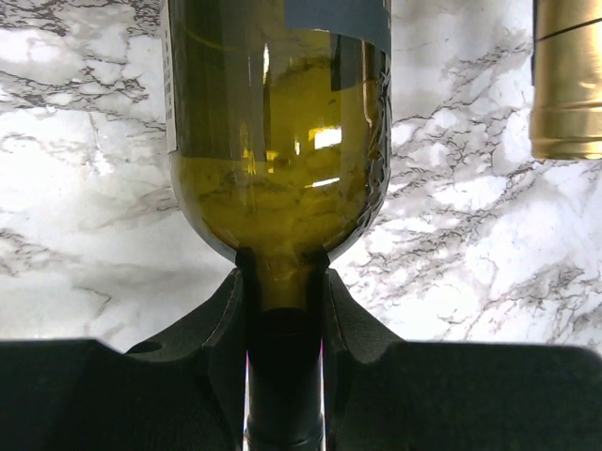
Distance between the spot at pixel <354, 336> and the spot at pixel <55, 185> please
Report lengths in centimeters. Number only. 16.4
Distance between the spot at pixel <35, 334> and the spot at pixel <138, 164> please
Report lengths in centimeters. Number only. 9.5
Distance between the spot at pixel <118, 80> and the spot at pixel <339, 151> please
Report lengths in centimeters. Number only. 12.9
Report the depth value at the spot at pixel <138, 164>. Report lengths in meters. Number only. 0.186
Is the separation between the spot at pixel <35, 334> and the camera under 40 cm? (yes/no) yes
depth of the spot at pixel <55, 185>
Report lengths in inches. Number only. 6.8
